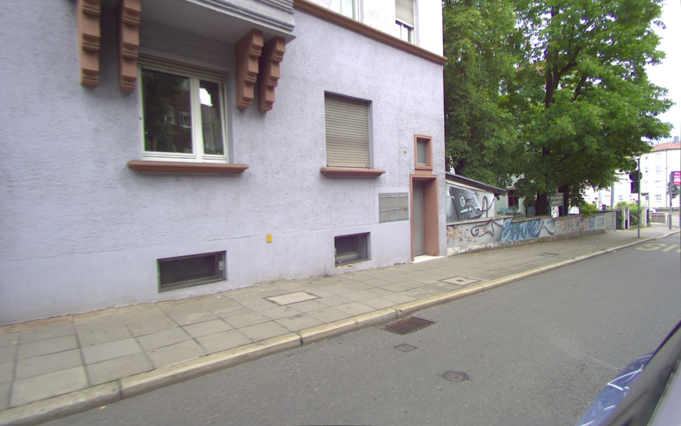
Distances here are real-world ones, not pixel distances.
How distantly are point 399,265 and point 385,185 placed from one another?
1.93 meters

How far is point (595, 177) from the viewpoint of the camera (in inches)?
766

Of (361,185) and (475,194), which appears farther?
(475,194)

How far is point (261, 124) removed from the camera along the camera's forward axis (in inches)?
260

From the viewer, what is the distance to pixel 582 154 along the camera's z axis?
691 inches

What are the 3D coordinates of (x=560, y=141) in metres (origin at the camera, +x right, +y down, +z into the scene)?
(10.59, -3.08, 16.62)

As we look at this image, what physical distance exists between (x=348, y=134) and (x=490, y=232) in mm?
7178

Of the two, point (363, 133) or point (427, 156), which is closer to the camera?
point (363, 133)

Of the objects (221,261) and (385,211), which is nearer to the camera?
(221,261)

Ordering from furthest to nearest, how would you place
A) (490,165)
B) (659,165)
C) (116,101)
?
(659,165) > (490,165) > (116,101)

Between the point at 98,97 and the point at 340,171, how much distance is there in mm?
4472

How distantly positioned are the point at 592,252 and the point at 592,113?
5744 mm

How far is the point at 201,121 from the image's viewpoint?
6156mm

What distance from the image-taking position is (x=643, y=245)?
14563mm

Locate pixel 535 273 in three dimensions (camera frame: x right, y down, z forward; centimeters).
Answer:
(480, 150, 848)

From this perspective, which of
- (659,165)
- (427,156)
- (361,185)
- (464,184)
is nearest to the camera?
(361,185)

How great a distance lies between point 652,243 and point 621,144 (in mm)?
4732

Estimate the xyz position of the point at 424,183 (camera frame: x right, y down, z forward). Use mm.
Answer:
(2607, -726, 10430)

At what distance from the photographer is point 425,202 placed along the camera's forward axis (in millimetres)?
10453

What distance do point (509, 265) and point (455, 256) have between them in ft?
5.15

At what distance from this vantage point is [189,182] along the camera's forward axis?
580 centimetres

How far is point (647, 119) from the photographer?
15.3 metres

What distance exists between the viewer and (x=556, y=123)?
14439 mm
